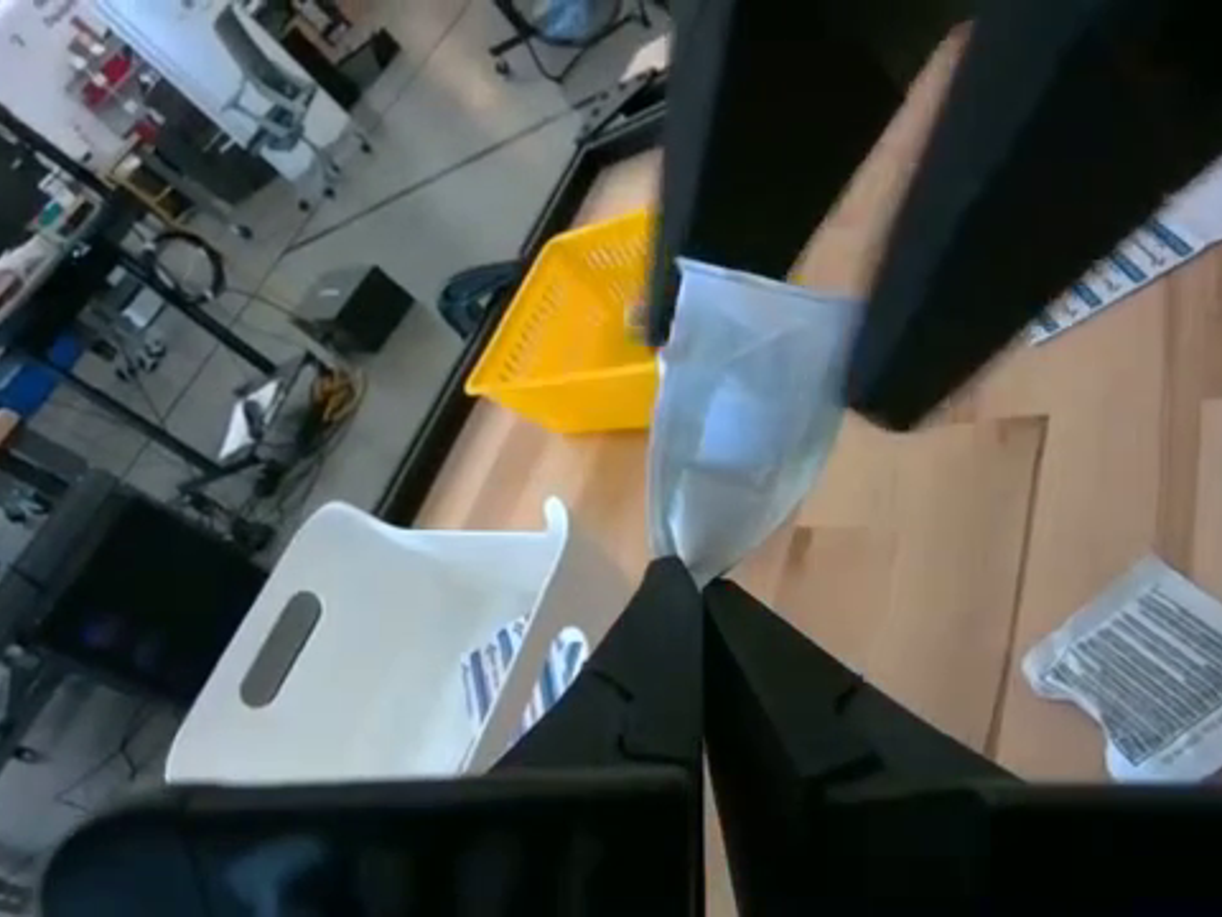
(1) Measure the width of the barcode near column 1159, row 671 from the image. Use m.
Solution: 0.04 m.
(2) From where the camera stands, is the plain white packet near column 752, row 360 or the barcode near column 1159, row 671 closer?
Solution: The plain white packet.
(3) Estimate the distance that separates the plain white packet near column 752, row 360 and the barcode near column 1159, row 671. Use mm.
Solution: 181 mm.
